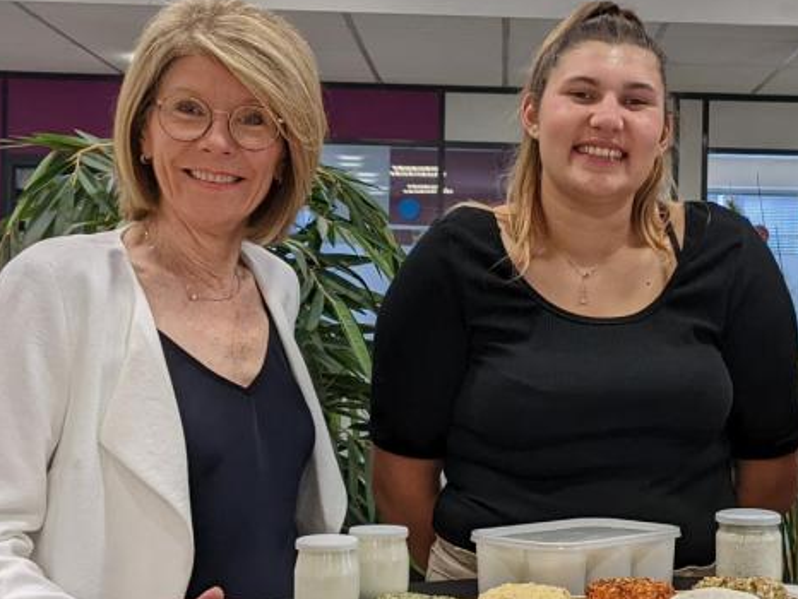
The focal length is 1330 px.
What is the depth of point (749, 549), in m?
1.558
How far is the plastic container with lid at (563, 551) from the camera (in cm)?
151.1
